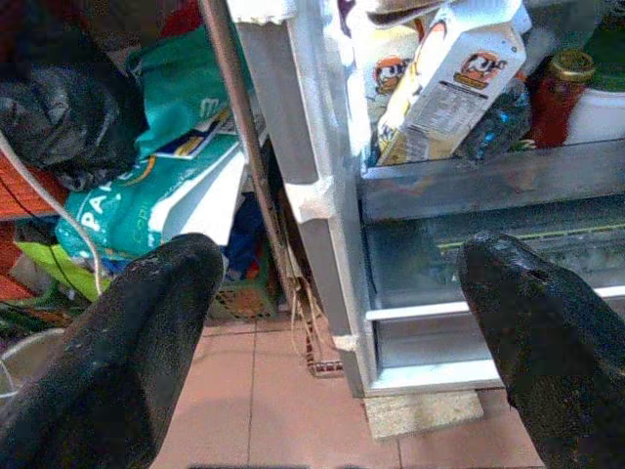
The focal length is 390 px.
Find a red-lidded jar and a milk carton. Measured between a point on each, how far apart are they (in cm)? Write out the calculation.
Red-lidded jar: at (571, 67), depth ~ 35.4 cm
Milk carton: at (470, 54), depth ~ 33.0 cm
Difference in the image plane ~ 10.2 cm
Depth difference = 35.4 - 33.0 = 2.4 cm
Distance = sqrt(difference in the image plane**2 + depth difference**2) = sqrt(10.2**2 + 2.4**2) = 10.5 cm
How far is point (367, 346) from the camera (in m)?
0.521
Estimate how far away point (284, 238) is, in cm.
64.7
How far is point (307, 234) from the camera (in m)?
0.303
